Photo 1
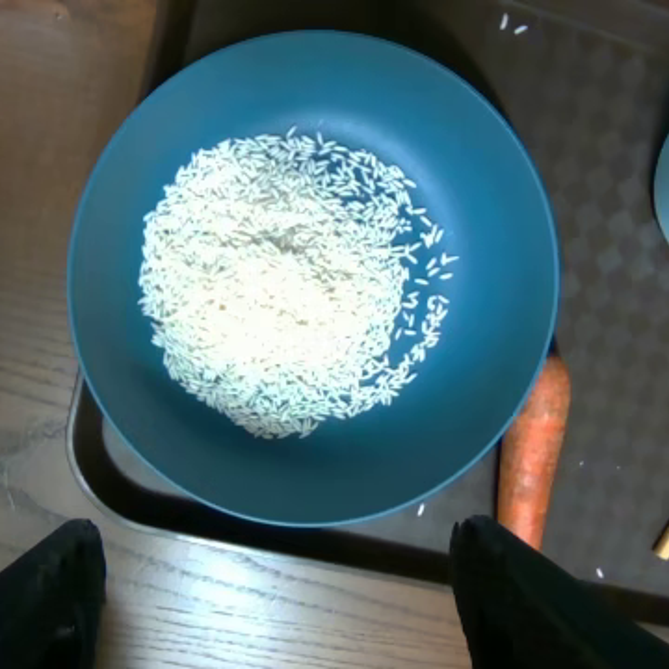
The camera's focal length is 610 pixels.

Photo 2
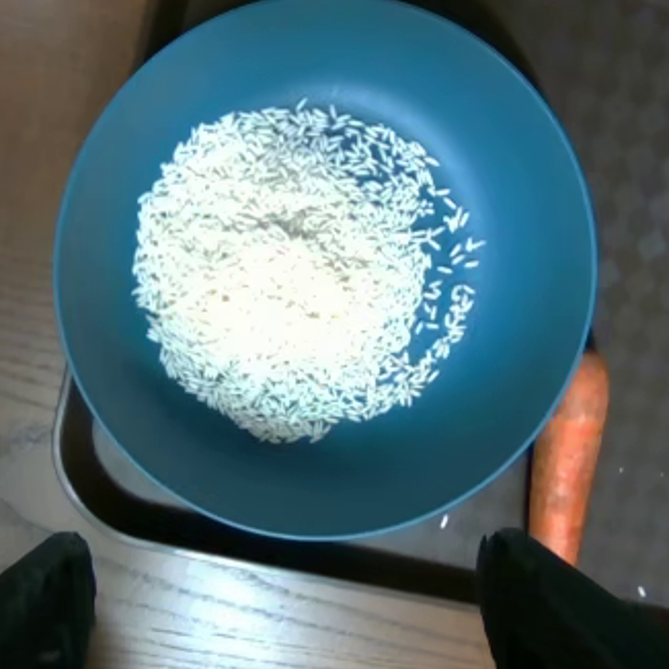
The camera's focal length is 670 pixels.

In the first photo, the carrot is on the right.
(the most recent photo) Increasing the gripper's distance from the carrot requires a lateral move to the left.
